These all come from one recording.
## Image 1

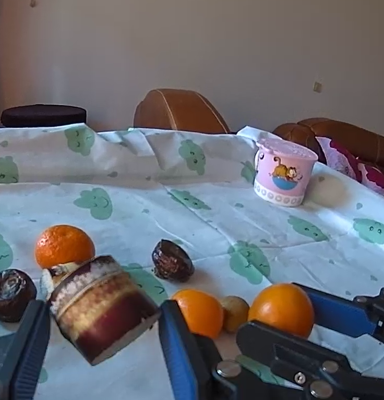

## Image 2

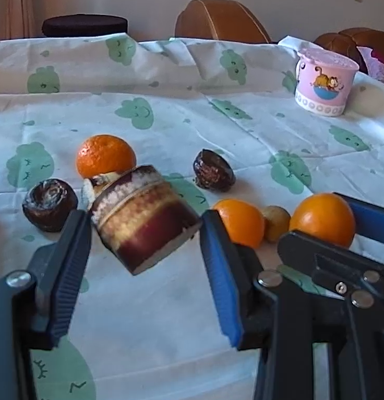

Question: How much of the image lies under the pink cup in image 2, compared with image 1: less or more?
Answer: More.

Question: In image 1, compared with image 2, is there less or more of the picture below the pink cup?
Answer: Less.

